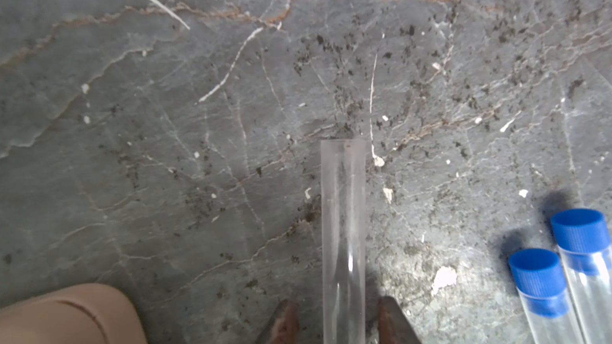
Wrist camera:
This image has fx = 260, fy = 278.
### Find the left/right offset of the blue stopper at (x=536, y=263) relative to the tips of the gripper.
right by 7.3 centimeters

### How big is the gap between the gripper tips and the test tube at (x=340, y=343)?
approximately 1.1 centimeters

### Using the camera on the wrist, should the hand be nudged up or down to point right at the blue stopper at (x=536, y=263)?
up

